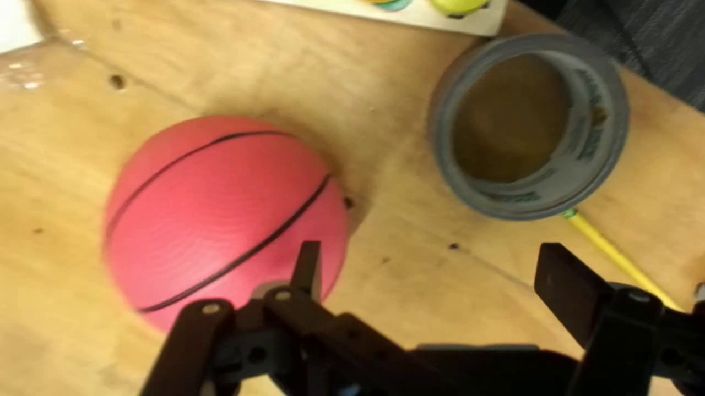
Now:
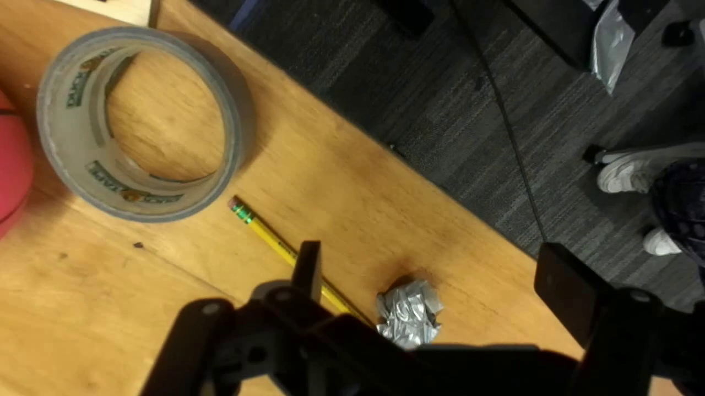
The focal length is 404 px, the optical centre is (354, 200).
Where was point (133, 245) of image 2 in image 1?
[448, 246]
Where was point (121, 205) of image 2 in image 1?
[496, 206]
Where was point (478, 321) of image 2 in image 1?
out of view
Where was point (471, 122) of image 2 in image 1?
hidden
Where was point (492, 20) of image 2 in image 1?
out of view
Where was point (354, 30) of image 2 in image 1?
hidden
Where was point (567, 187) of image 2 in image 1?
out of view
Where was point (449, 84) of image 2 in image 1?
hidden
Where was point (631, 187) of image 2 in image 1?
out of view
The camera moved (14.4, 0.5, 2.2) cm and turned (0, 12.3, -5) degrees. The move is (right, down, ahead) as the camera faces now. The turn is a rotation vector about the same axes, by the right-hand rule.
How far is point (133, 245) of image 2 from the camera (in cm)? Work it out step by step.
Match in image 1: (448, 246)
Lens distortion: small
With the camera's turn undone = (448, 246) rotated by (0, -12.3, 5) degrees = (356, 249)
Disparity in x = 356 - 133 = 223 px
Pixels from centre = 356 - 354 = 2 px
Depth = (focal length × move right - pixels from centre × move ahead) / disparity = (404 × 14.4 - 2 × 2.2) / 223 = (5817.6 - 4.4) / 223 = 5813.2 / 223 = 26.1 cm
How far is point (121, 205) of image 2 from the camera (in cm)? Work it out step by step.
Match in image 1: (496, 206)
Lens distortion: small
With the camera's turn undone = (496, 206) rotated by (0, -12.3, 5) degrees = (403, 214)
Disparity in x = 403 - 121 = 282 px
Pixels from centre = 403 - 354 = 49 px
Depth = (focal length × move right - pixels from centre × move ahead) / disparity = (404 × 14.4 - 49 × 2.2) / 282 = (5817.6 - 107.8) / 282 = 5709.8 / 282 = 20.2 cm
